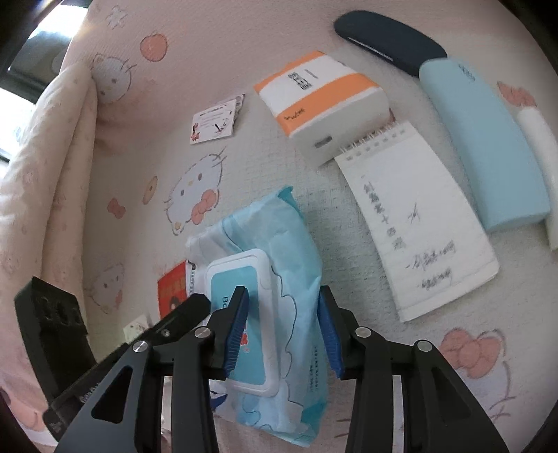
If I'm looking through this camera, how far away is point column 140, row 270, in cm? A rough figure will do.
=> 31
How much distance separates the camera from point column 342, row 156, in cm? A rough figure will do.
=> 16
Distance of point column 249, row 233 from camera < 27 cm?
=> yes
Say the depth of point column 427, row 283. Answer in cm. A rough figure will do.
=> 10
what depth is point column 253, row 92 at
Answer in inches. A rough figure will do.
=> 10
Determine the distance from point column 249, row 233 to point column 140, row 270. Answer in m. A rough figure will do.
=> 0.29
